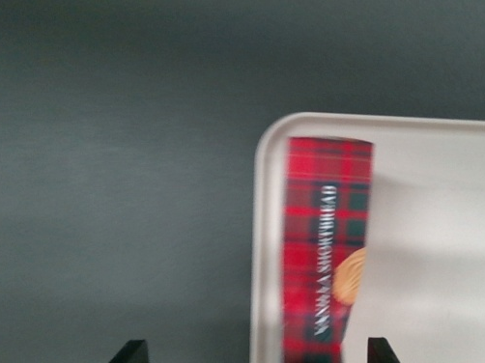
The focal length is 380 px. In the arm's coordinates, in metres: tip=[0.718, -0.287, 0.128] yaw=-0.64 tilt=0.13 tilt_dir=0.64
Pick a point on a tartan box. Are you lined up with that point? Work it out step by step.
Tartan box: at (326, 284)
Where the gripper would land: (260, 285)
Error right in the image ≈ 0.031 m
Error up in the image ≈ 0.023 m
Image right, in the arm's axes = (cos(yaw), sin(yaw)) = (cos(-0.64), sin(-0.64)) = (0.802, -0.597)
Image up, in the arm's axes = (-sin(yaw), cos(yaw)) = (0.597, 0.802)
Move = error right · image right + error up · image up = 0.031 · (0.802, -0.597) + 0.023 · (0.597, 0.802) = (0.039, 0.000) m
Goal = tip + move = (0.718, -0.287) + (0.039, 0.000) = (0.757, -0.287) m
Length of the move = √(0.039² + 0.000²) = 0.039 m
Lined up (within 0.02 m)? 0.039 ≥ 0.02, so no
